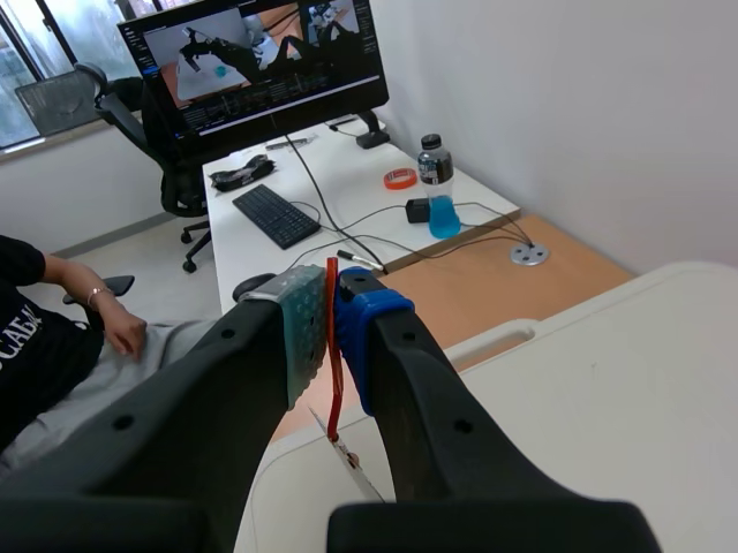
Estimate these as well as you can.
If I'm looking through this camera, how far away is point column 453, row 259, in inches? 37.5 in
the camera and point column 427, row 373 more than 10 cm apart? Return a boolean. false
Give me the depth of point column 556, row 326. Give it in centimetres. 45.4 cm
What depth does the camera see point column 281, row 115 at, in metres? 1.271 m
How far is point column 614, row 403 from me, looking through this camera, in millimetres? 375 mm
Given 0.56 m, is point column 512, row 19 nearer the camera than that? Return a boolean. false
